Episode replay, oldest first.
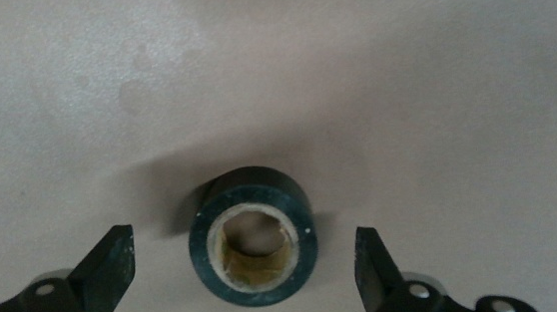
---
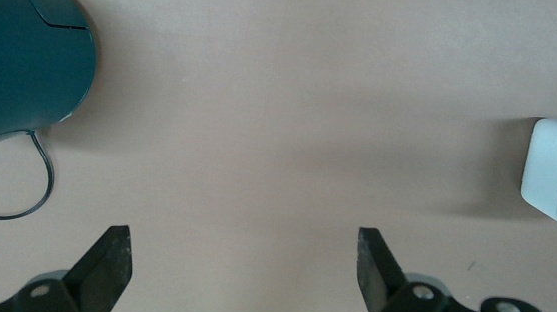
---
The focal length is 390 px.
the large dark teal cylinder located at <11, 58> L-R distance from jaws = 26.4 centimeters left
